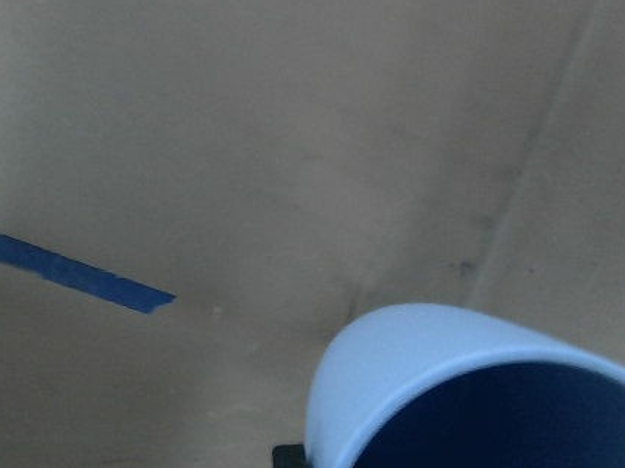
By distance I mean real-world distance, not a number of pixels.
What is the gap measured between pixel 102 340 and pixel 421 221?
127 mm

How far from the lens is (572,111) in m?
0.27

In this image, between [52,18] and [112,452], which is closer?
[52,18]

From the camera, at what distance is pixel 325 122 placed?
250 millimetres

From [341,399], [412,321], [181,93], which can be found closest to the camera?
[341,399]

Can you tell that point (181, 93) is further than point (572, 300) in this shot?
No

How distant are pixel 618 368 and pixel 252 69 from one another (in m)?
0.15

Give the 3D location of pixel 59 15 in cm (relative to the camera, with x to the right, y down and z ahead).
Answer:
(-8.7, -7.5, 22.9)

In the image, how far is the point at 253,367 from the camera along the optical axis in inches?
10.12

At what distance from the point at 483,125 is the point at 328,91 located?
2.39 inches

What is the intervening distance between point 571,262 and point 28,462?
0.22 metres

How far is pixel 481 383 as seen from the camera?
0.749ft

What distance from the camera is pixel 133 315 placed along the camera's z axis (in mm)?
246

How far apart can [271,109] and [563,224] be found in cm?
12.3

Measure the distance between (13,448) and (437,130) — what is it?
196 mm

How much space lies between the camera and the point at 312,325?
25.9 centimetres

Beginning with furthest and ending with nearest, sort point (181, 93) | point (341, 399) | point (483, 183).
point (483, 183)
point (181, 93)
point (341, 399)

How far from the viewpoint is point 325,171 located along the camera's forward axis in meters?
0.25

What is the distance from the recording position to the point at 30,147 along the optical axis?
0.23m

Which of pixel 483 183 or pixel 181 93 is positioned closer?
pixel 181 93

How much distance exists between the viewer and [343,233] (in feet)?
0.84

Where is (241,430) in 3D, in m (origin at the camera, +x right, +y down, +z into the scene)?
(-0.027, 0.075, 0.259)

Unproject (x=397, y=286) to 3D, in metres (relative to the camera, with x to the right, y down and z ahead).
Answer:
(0.033, 0.020, 0.263)
